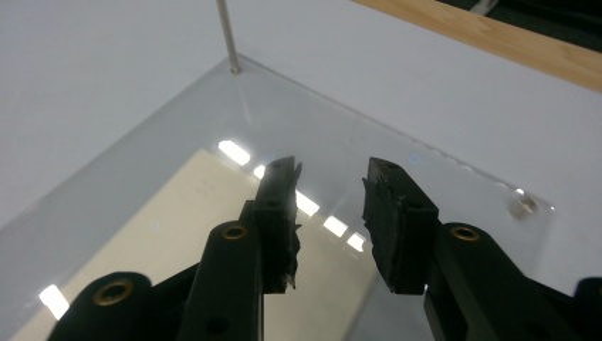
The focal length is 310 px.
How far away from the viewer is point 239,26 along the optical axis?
0.291 meters

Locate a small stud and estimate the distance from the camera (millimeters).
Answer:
(523, 205), 181 millimeters

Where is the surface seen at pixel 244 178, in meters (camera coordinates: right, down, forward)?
(-0.035, 0.004, 0.197)

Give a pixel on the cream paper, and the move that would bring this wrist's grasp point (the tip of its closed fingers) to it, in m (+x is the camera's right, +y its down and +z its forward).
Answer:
(176, 219), offset (-0.082, 0.020, 0.069)

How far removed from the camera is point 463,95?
0.232 meters

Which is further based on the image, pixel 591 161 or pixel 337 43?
pixel 337 43

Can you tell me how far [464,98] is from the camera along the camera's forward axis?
230 millimetres

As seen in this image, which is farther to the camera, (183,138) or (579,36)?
(579,36)

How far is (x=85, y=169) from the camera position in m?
0.203

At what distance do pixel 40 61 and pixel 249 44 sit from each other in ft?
0.599

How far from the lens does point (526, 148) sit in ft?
0.668

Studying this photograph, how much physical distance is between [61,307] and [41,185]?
0.279 ft

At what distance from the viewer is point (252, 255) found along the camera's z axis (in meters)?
0.065

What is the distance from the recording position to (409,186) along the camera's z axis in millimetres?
85

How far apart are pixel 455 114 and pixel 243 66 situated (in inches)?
6.71

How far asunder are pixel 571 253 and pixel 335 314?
0.433ft

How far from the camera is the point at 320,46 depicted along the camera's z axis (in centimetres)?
27.0

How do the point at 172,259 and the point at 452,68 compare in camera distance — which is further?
the point at 452,68

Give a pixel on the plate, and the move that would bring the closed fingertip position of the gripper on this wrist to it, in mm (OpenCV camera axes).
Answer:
[284,107], offset (-20, -56, 118)

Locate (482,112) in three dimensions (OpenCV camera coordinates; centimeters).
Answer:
(13.2, -4.2, 22.2)
